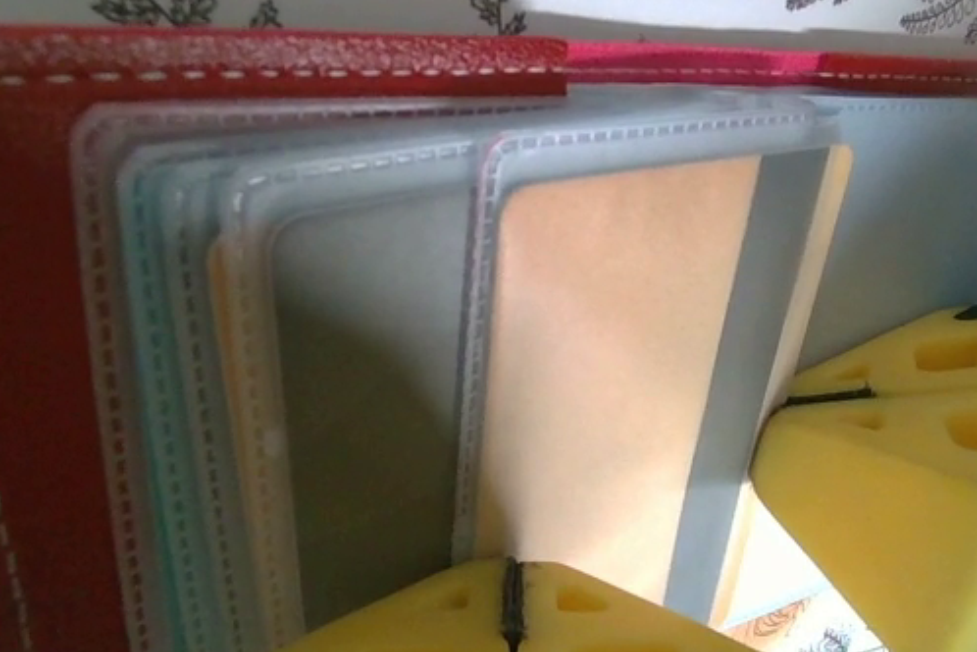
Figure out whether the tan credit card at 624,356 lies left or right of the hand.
right
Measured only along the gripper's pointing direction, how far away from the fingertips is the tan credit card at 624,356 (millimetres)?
9
